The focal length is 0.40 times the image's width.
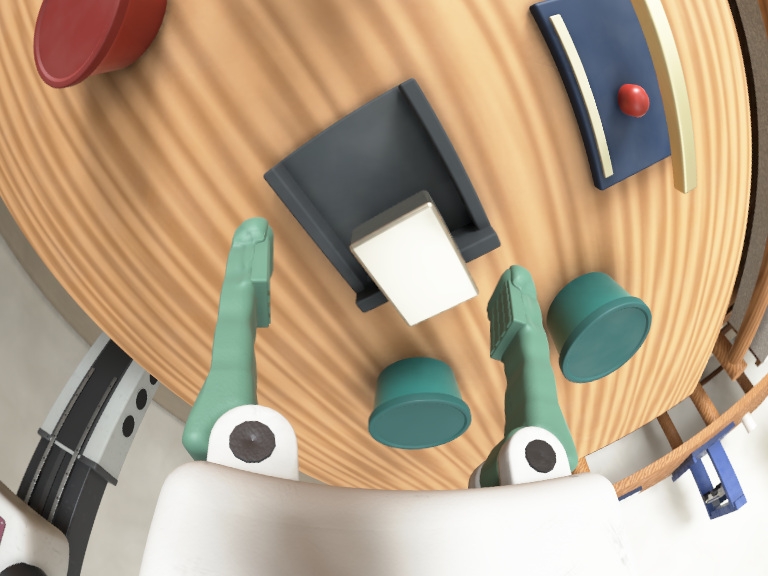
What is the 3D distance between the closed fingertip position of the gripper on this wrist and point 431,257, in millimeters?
52

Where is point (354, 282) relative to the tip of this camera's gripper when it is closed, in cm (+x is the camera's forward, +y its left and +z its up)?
(8.8, 2.4, -0.5)

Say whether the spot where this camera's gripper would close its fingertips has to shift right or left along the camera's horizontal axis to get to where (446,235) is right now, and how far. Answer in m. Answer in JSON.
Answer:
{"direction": "right", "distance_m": 0.033}

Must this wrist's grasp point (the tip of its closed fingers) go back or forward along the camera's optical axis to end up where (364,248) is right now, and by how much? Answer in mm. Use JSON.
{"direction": "forward", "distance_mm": 41}

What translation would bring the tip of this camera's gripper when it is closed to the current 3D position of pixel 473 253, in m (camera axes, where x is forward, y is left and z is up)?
(0.062, -0.057, 0.013)

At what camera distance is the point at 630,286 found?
0.263 m

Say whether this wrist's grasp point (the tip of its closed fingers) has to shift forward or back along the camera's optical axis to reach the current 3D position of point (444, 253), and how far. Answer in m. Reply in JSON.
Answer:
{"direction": "forward", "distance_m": 0.043}

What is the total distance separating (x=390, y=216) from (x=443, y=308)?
7.1 cm

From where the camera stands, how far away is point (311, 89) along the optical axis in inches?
6.57

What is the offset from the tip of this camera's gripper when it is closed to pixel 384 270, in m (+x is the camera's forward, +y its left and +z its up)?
(0.050, 0.002, 0.001)

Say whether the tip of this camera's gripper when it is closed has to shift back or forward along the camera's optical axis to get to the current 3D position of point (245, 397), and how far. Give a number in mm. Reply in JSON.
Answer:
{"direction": "back", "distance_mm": 74}

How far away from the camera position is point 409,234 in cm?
17.1

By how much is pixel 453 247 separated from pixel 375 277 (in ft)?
0.165

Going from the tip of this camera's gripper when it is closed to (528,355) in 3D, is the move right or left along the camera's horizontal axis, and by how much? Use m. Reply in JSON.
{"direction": "right", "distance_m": 0.046}

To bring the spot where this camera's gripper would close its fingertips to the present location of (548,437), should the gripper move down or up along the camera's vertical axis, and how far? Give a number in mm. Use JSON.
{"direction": "down", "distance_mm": 47}

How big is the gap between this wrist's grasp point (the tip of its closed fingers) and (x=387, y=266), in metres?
0.048

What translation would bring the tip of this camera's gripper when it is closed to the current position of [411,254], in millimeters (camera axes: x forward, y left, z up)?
(43, -14, 10)

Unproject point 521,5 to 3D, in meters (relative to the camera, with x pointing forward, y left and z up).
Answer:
(0.128, -0.091, 0.186)

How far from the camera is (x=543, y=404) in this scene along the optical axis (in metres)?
0.076

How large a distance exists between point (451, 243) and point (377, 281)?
0.166 ft
